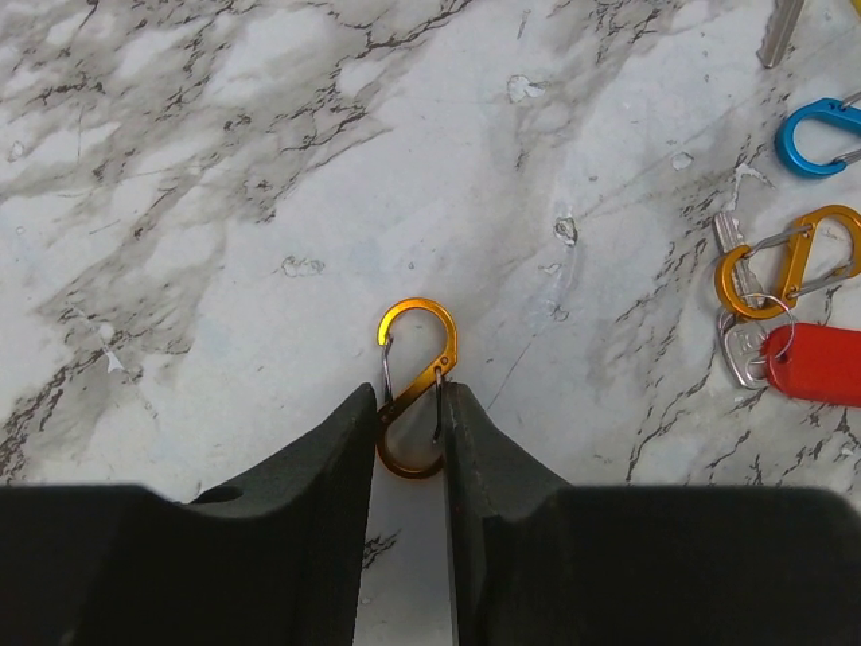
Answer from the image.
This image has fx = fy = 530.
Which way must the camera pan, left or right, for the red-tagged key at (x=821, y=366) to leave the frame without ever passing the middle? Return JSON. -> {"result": "left"}
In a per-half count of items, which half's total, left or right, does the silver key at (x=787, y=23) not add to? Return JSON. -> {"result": "left"}
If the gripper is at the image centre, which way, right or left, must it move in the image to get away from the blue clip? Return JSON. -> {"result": "left"}
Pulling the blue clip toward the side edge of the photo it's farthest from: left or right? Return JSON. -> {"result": "left"}
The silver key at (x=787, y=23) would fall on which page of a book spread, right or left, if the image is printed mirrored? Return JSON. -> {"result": "left"}
